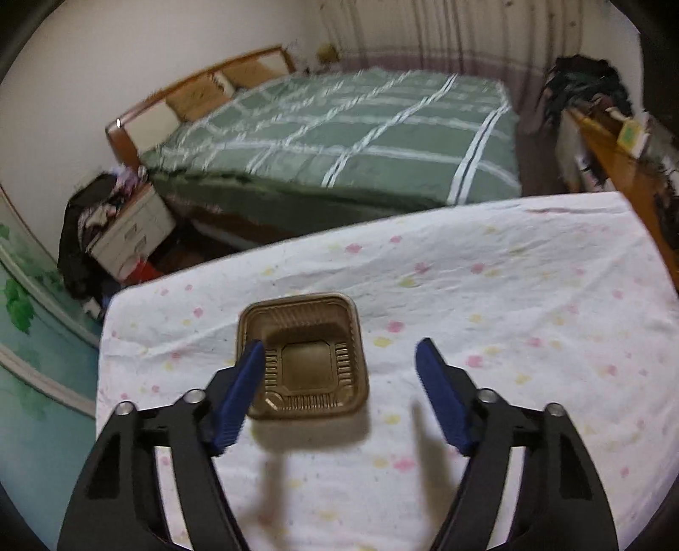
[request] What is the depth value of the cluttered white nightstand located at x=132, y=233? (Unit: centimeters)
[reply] Its depth is about 125.5 centimeters.
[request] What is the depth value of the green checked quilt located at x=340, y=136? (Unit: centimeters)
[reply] Its depth is about 80.4 centimeters.
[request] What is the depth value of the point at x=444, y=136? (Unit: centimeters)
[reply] Its depth is about 65.3 centimeters.
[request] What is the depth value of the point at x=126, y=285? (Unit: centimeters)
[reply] Its depth is about 119.7 centimeters.
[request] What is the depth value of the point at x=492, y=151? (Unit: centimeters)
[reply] Its depth is about 56.5 centimeters.
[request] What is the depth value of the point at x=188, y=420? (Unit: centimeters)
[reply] Its depth is about 6.1 centimeters.
